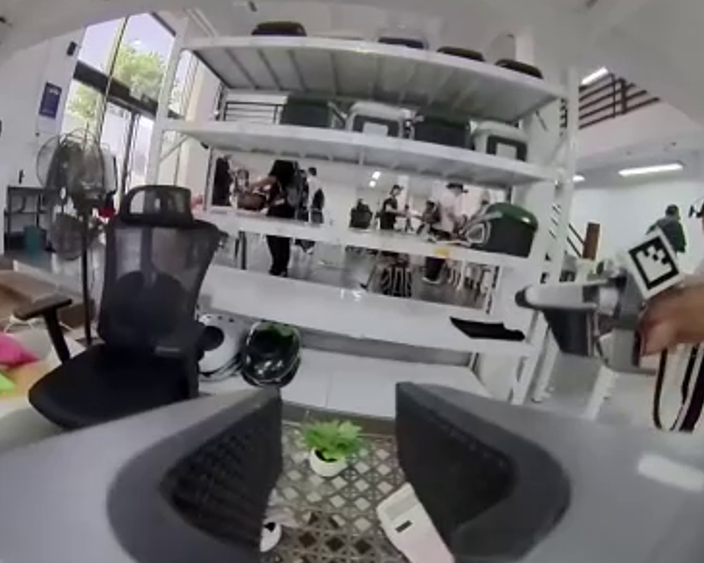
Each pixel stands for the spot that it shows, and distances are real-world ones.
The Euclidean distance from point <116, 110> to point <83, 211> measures 4.331 metres.
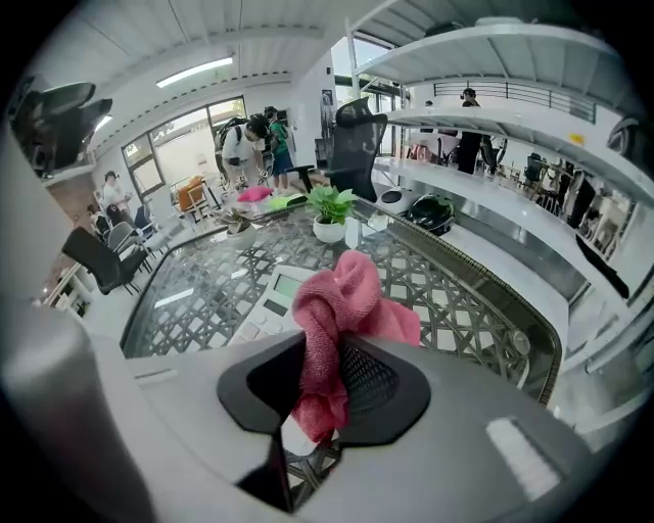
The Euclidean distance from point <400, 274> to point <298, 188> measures 3.197 metres.
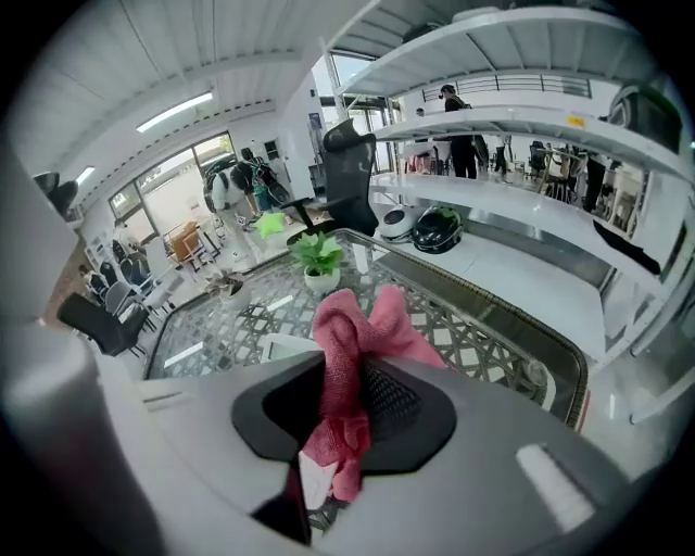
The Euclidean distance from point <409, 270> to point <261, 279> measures 0.354 metres.
